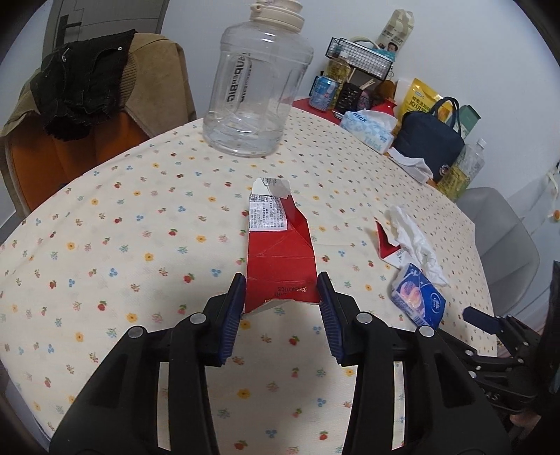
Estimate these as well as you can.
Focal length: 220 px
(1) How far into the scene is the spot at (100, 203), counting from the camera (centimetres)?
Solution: 15.4 centimetres
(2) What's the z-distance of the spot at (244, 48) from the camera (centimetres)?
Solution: 17.8 centimetres
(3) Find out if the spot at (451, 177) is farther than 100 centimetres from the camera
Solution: no
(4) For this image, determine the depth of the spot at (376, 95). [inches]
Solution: 28.2 inches
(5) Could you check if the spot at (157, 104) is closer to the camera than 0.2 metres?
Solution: no
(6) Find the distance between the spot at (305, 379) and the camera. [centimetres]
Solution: 12.1 centimetres
